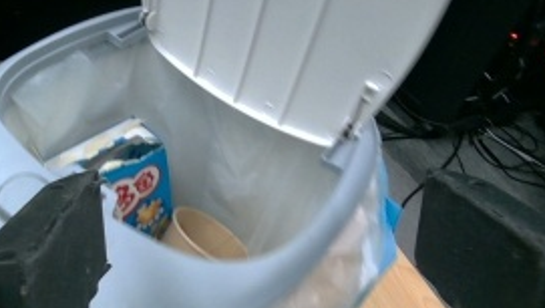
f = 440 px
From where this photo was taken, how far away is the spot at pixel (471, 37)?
1495mm
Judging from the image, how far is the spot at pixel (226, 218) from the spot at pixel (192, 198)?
33mm
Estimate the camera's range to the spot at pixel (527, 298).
71mm
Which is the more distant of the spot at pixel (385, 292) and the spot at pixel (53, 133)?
The spot at pixel (385, 292)
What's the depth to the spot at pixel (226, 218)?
358mm
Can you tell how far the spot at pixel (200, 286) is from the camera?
158mm
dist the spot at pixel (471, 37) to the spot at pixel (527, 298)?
1594mm
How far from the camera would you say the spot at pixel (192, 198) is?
353mm
